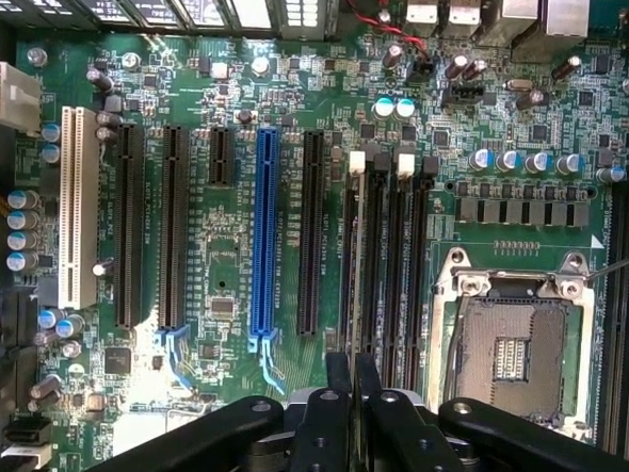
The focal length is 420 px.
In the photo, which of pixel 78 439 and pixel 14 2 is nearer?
pixel 14 2

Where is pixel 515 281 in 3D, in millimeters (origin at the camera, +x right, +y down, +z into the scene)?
(93, 21, 192)

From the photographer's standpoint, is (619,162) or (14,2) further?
(619,162)

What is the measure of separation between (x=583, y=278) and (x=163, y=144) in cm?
19.7

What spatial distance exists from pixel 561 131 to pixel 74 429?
0.869 feet

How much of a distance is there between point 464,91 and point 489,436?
0.145 m

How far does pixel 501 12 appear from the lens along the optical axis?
0.163 metres

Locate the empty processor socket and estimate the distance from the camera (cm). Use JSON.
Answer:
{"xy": [510, 351], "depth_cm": 19.3}

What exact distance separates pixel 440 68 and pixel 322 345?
0.451 ft

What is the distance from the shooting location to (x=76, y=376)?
19.3cm

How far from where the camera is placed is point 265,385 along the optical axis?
194 mm

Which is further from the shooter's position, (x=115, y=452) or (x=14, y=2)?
(x=115, y=452)

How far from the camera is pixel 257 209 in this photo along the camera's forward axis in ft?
0.602

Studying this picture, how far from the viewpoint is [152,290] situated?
192 mm

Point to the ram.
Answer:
(359, 424)

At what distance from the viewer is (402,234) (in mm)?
190

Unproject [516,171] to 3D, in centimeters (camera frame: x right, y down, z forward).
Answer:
(9.3, -3.0, 19.1)

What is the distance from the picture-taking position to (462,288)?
188 mm

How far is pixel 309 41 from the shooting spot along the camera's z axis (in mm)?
190

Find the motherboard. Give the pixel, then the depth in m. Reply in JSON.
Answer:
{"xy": [296, 95], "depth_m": 0.190}
